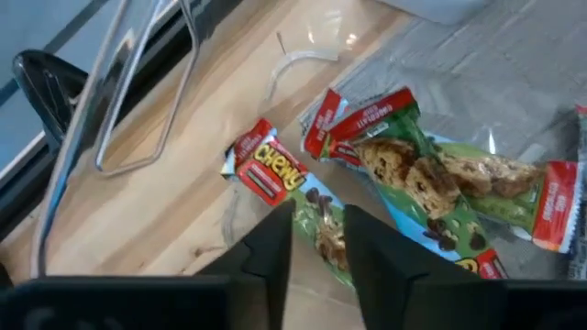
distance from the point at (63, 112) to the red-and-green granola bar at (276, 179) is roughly 16.8 centimetres
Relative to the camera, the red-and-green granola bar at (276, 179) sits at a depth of 18.0 centimetres.
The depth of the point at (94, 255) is 21.4 centimetres.
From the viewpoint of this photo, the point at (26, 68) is 19.6 centimetres away.
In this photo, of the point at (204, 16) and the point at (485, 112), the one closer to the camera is the point at (485, 112).
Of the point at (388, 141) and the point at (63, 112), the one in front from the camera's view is the point at (388, 141).
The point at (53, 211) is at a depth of 22.8 centimetres.
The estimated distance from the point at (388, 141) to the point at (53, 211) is 25.2 centimetres.
